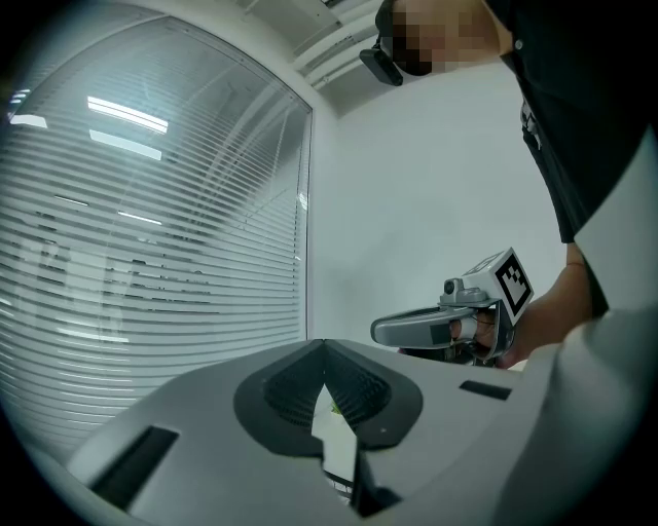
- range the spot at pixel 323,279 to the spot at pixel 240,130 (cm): 65.4
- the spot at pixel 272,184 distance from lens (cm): 52.3
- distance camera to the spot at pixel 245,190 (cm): 42.8
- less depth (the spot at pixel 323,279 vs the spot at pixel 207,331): spot at pixel 207,331
